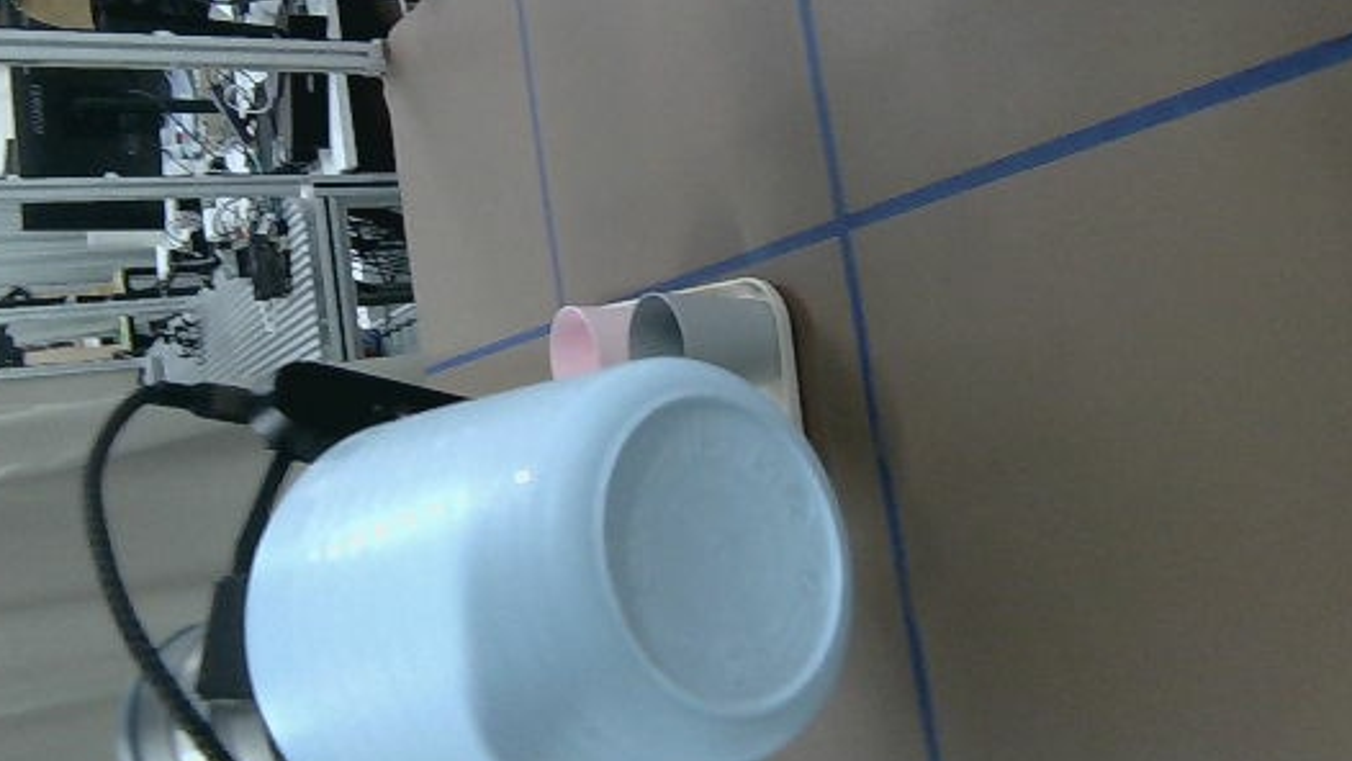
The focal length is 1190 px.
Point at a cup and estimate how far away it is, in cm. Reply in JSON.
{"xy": [728, 330], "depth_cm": 73.7}
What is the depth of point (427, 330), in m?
1.382
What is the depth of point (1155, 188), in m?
0.519
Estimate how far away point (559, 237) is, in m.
1.054
